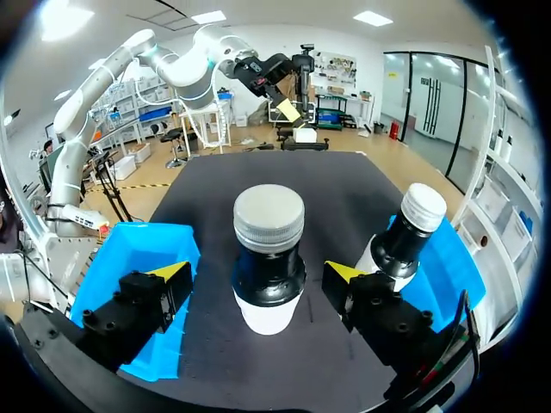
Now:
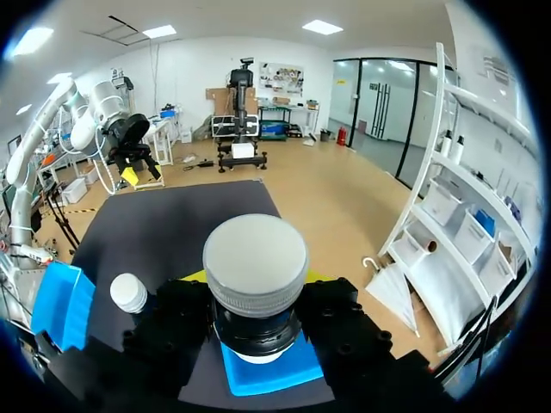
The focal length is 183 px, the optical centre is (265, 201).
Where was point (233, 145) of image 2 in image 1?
[295, 130]
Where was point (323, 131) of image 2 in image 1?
[376, 123]
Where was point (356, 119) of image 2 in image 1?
[408, 113]
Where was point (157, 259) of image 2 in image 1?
hidden
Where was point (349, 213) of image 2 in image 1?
hidden
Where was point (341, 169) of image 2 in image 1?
[397, 162]
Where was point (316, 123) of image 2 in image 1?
[371, 115]
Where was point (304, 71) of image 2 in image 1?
[356, 62]
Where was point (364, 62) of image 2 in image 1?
[414, 56]
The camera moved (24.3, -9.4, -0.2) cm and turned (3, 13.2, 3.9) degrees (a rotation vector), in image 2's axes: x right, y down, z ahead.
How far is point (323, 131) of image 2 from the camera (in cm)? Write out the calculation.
In image 1: (376, 123)
Lens distortion: too large to triangulate
Depth ≈ 409.4 cm
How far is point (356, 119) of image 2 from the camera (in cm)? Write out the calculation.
In image 1: (408, 113)
Lens distortion: too large to triangulate
Depth ≈ 346.1 cm
